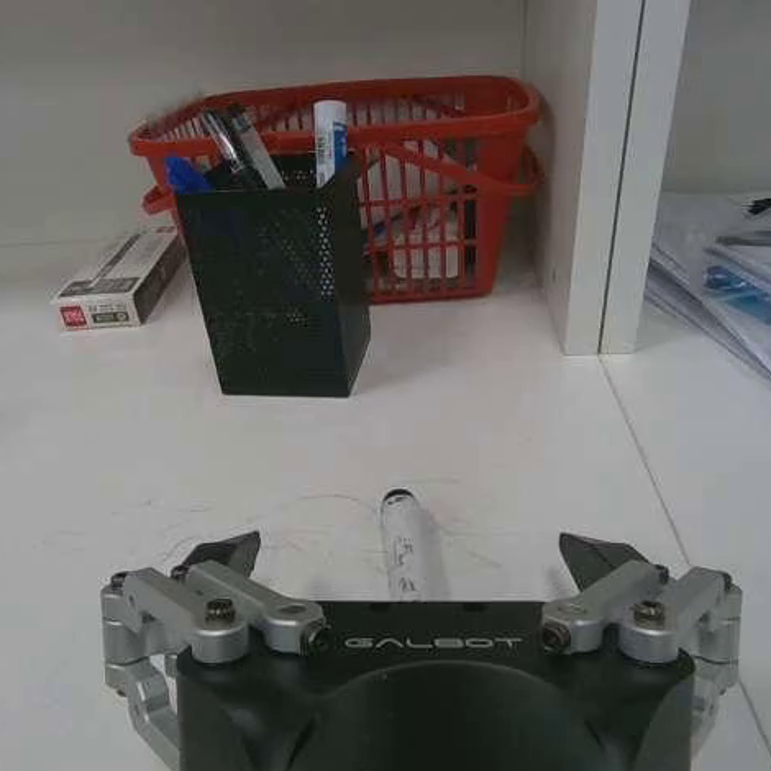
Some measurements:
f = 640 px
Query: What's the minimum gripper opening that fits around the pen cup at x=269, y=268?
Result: Approximately 3.6 inches
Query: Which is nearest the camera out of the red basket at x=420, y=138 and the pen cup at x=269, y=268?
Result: The pen cup
